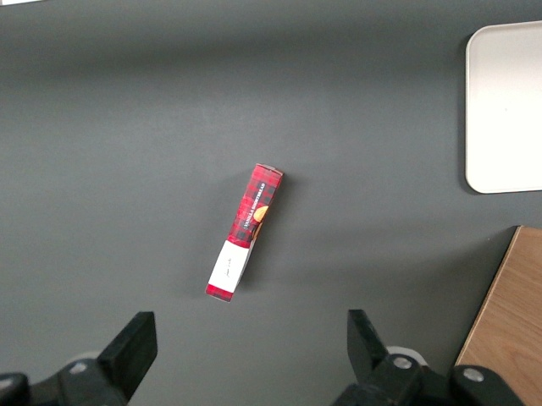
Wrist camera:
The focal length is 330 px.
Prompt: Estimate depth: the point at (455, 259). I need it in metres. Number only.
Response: 0.553

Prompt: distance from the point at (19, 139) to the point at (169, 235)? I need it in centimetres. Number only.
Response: 30.1

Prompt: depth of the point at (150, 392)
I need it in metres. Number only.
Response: 0.619

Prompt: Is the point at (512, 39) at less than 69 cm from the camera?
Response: yes

